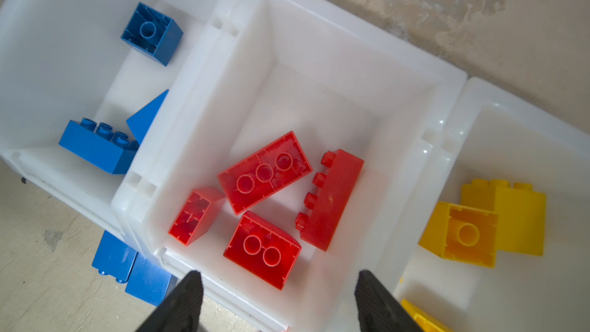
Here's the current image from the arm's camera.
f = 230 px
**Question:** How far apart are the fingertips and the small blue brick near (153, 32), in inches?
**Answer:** 8.2 inches

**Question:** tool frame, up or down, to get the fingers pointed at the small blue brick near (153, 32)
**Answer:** up

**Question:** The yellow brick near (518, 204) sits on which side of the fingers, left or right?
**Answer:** right

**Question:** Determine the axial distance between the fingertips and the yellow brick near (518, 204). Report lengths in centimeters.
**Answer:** 5.9 centimeters

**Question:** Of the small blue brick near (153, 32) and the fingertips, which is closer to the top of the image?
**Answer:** the small blue brick near (153, 32)

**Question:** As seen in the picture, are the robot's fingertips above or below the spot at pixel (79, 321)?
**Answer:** above

